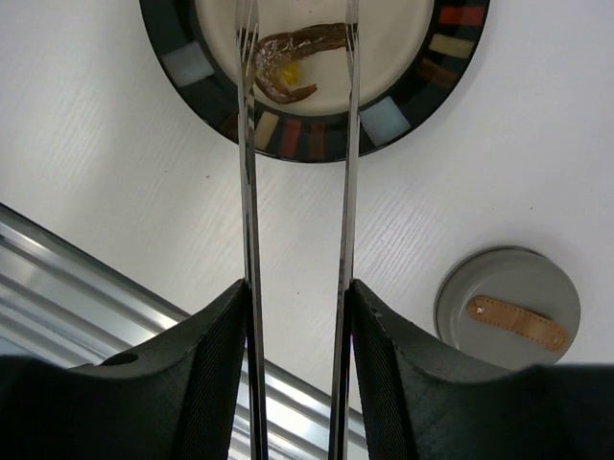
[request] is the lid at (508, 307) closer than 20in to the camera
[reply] yes
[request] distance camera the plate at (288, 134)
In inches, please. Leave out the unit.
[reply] 10.2
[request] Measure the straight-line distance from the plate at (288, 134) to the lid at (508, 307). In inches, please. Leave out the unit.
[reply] 8.1
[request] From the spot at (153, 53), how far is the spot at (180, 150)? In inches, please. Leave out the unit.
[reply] 2.8
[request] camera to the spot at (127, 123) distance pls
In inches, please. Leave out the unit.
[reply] 10.9
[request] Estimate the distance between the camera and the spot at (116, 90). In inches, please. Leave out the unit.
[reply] 10.7
